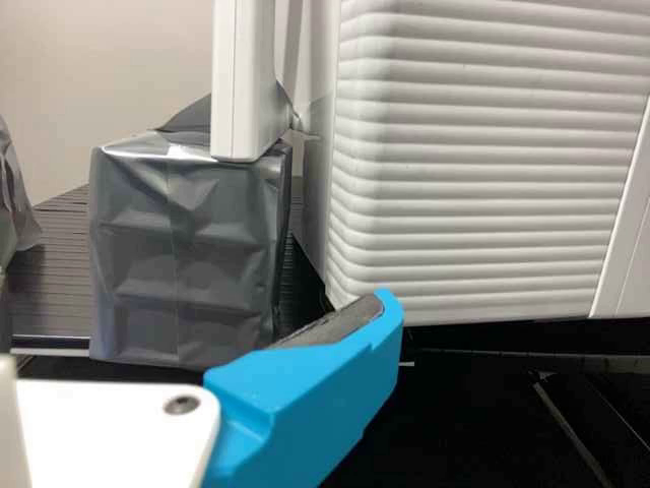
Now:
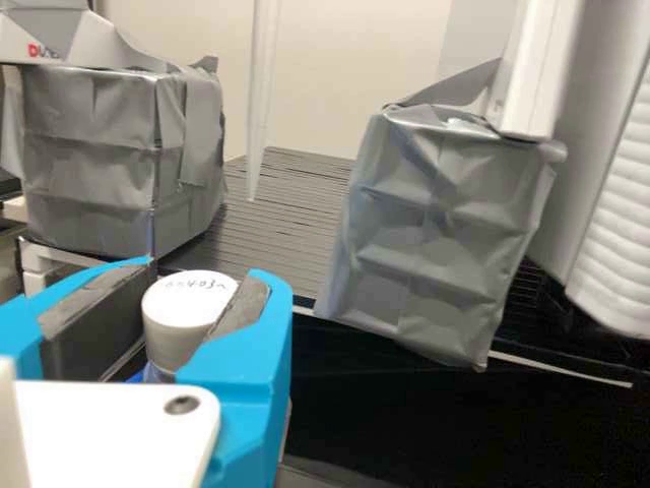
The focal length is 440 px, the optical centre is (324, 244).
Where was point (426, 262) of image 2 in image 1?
[186, 288]
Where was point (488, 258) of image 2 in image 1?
[242, 275]
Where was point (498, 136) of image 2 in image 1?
[215, 160]
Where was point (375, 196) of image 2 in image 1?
[115, 231]
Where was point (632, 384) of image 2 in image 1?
[414, 362]
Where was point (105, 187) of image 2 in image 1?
out of view
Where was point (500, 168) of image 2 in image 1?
[227, 189]
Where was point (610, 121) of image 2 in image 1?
[329, 133]
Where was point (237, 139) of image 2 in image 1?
[82, 168]
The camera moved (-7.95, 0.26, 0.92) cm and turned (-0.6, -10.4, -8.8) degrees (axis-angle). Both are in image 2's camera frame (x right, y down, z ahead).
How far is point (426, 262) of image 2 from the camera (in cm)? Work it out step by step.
Match in image 1: (186, 288)
Lens distortion: small
With the camera's turn undone = (186, 288) rotated by (0.6, 10.4, 8.8) degrees = (265, 267)
Shift in x = 265 - 426 = -161 px
Pixels from centre = 265 - 324 = -59 px
Depth = (focal length * move right - pixels from centre * move ahead) / shift = (440 * (-7.95) - (-59) * 0.92) / (-161) = (-3498 - (-54.28)) / (-161) = -3443.72 / (-161) = 21.4 cm
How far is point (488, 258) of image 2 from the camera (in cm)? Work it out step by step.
Match in image 1: (242, 275)
Lens distortion: small
With the camera's turn undone = (242, 275) rotated by (0.6, 10.4, 8.8) degrees = (319, 263)
Shift in x = 319 - 488 = -169 px
Pixels from centre = 319 - 324 = -5 px
Depth = (focal length * move right - pixels from centre * move ahead) / shift = (440 * (-7.95) - (-5) * 0.92) / (-169) = (-3498 - (-4.6)) / (-169) = -3493.4 / (-169) = 20.7 cm
